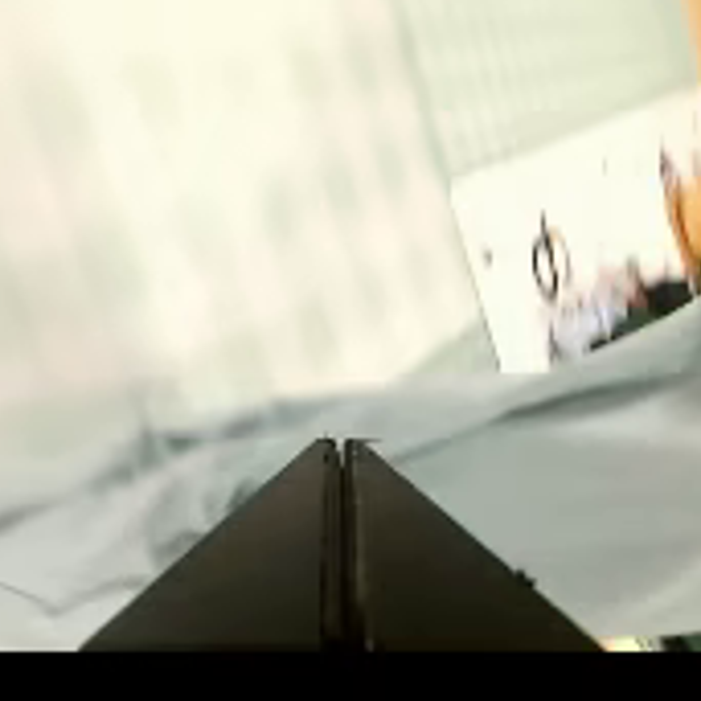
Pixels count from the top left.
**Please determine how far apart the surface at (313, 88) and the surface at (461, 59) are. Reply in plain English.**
Measured in 3D, the distance from the surface at (313, 88) to the surface at (461, 59) is 25.3 centimeters.

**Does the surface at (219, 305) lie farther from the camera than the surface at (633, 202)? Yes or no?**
no

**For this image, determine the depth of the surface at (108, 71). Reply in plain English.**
From the lens, the surface at (108, 71) is about 50.3 centimeters away.

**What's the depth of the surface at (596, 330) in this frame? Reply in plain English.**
Measured from the camera, the surface at (596, 330) is 103.8 centimeters away.

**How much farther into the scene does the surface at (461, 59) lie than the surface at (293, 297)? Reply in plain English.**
The surface at (461, 59) is more remote from the camera than the surface at (293, 297) by 24.9 centimeters.

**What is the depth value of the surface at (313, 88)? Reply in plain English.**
Seen from the camera, the surface at (313, 88) lies at a depth of 65.8 centimeters.

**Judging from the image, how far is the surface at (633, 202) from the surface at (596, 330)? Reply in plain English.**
distance from the surface at (633, 202) to the surface at (596, 330) is roughly 25.8 centimeters

